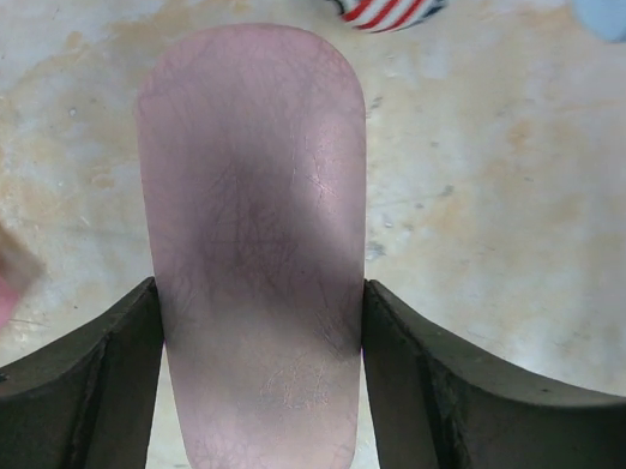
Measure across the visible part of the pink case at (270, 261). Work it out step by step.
True size ≈ 5.8 cm
Endpoints: (152, 261), (363, 261)
Size in the image = 363 - 152 = 211 px
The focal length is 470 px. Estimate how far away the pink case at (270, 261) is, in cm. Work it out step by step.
Distance from the camera = focal length * true size / size in the image = 470 * 5.8 / 211 = 12.9 cm
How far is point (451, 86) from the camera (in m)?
0.201
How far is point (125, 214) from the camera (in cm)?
19.3
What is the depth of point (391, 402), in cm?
11.1
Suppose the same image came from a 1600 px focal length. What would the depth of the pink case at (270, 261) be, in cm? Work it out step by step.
Distance from the camera = focal length * true size / size in the image = 1600 * 5.8 / 211 = 44.0 cm
